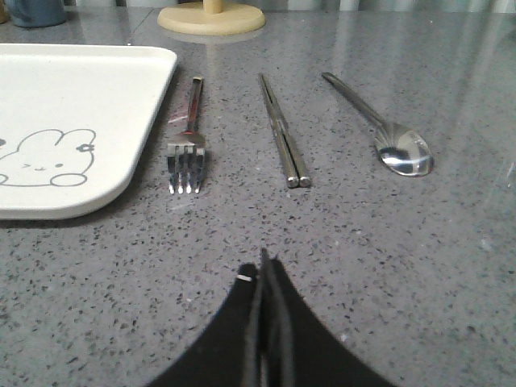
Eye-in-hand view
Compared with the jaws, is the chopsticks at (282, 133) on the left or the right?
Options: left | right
right
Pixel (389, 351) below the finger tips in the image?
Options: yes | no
yes
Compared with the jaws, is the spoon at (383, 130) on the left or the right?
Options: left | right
right
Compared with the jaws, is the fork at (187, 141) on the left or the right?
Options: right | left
left
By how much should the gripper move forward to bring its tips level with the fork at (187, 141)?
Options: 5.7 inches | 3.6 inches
5.7 inches
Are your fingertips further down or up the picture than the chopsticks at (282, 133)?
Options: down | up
down
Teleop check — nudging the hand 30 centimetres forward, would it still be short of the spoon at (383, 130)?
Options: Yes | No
No
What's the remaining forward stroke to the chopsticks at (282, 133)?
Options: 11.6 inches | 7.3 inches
7.3 inches
